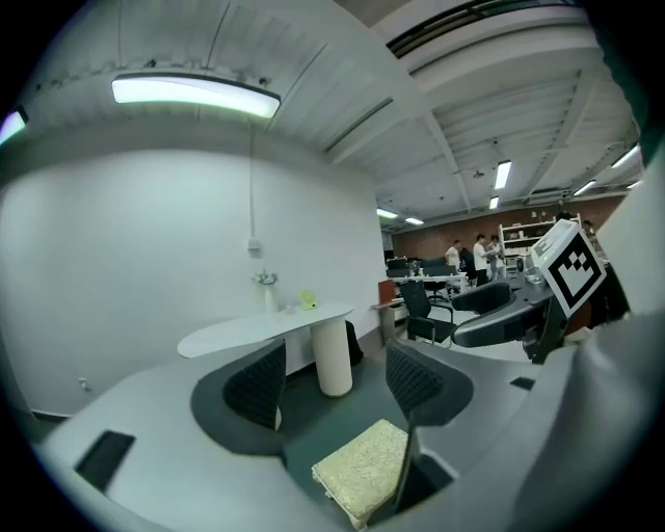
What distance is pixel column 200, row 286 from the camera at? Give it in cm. 99.7
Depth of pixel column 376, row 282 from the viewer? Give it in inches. 97.0
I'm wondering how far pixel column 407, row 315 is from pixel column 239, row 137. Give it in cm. 298.8
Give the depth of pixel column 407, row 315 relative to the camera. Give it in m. 2.060
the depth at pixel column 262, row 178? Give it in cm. 137.3
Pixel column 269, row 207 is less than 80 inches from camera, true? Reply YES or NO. YES
